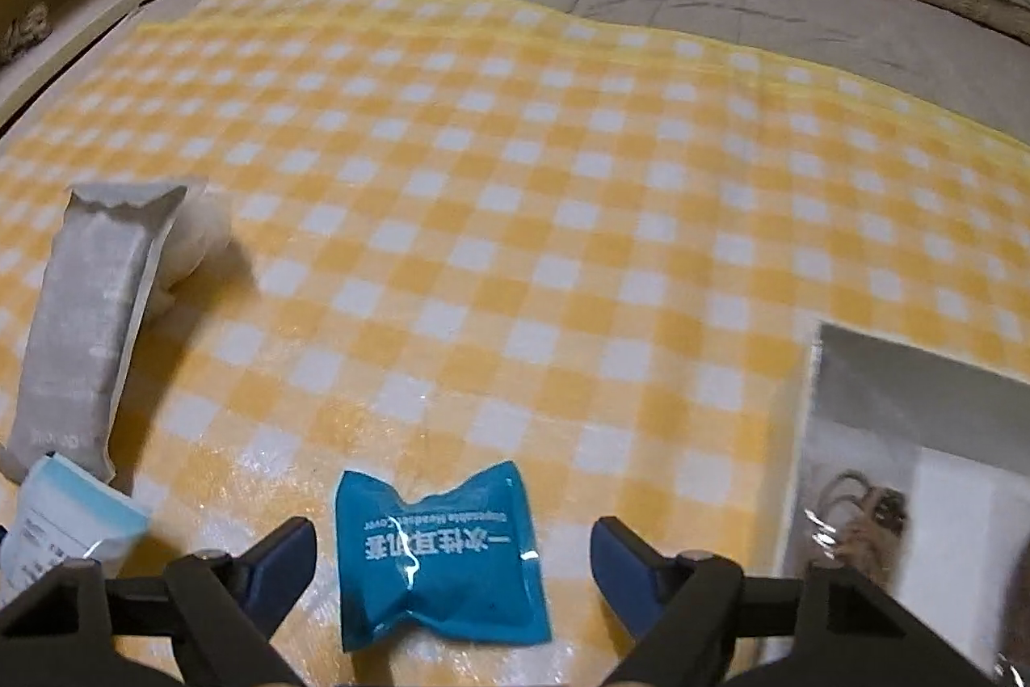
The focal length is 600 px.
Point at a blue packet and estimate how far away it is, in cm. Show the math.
Pixel: (442, 557)
Endpoints: (337, 564), (537, 552)
Span in the image = √((537 − 337)² + (564 − 552)²) = 200 px
Real span ≈ 6.4 cm
Distance = focal length × real span ÷ span in the image = 600 × 6.4 ÷ 200 = 19.2 cm
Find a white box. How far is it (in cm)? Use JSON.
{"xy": [850, 383], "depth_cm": 17.2}
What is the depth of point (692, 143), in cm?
29.0
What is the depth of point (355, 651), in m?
0.177
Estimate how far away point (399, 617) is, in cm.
17.4
